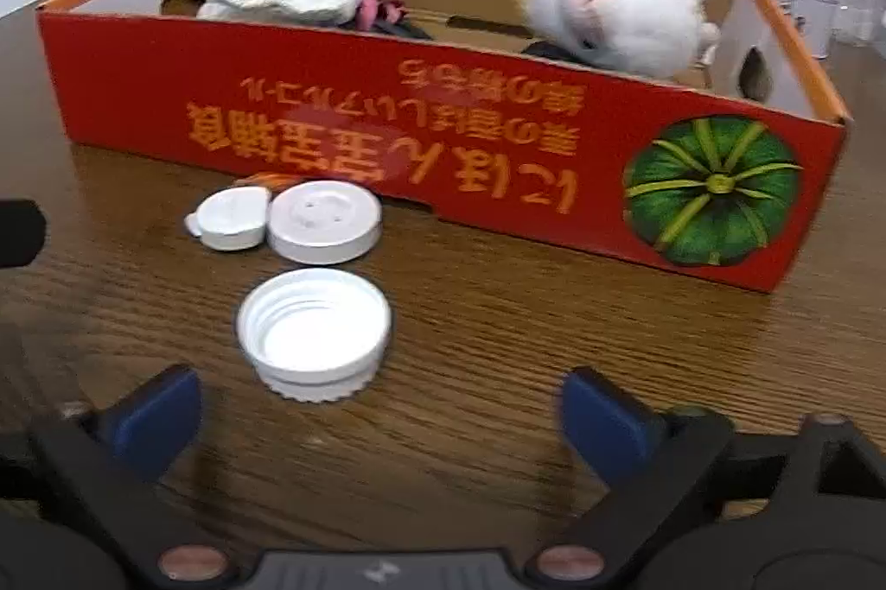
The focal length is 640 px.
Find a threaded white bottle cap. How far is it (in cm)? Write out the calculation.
Position in the image: (315, 339)
Opposite edges: (236, 335), (391, 335)
Apparent span = 391 - 236 = 155 px
Real span: about 4.2 cm
Depth = focal length * real span / apparent span = 640 * 4.2 / 155 = 17.3 cm
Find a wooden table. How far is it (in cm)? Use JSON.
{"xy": [816, 377], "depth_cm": 16.9}
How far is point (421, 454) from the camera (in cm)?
15.6
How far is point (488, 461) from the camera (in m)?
0.154
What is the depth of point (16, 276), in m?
0.210
